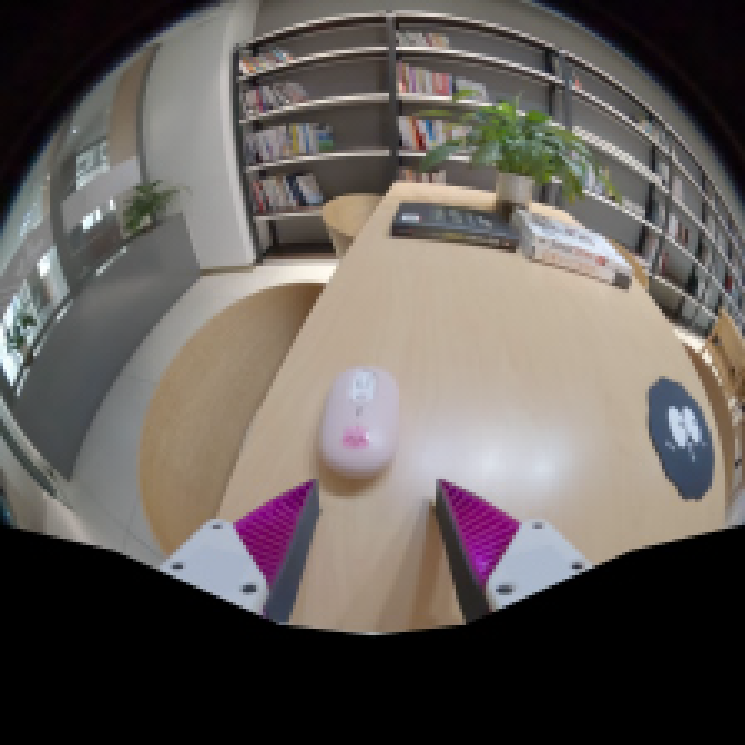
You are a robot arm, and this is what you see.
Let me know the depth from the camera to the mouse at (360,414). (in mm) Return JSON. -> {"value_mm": 209}
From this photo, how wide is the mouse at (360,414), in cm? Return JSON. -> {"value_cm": 5.4}
